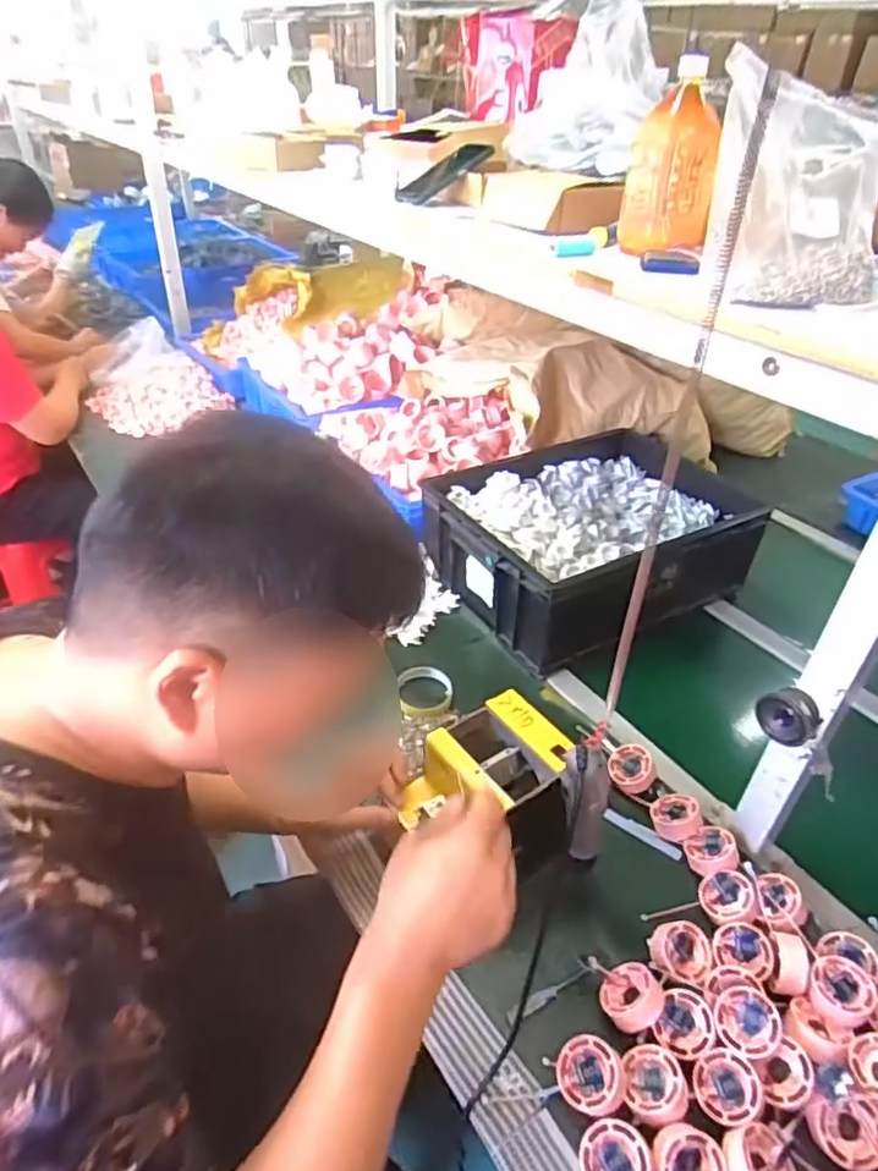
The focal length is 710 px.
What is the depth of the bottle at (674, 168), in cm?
82.3
